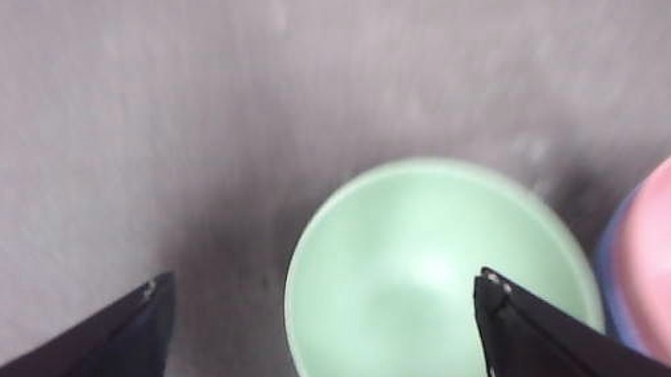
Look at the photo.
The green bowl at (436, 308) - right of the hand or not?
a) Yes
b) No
a) Yes
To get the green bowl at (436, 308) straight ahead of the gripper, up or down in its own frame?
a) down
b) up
a) down
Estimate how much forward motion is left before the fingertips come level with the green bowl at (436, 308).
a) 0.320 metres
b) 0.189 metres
b) 0.189 metres
